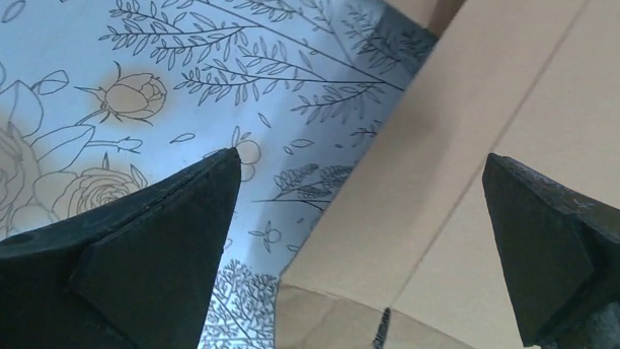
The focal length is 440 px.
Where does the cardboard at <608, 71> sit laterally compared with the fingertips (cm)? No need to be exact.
right by 12

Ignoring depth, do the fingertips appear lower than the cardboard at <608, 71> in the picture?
yes

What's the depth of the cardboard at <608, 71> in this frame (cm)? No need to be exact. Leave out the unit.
22

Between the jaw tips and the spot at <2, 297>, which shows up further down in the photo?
the spot at <2, 297>

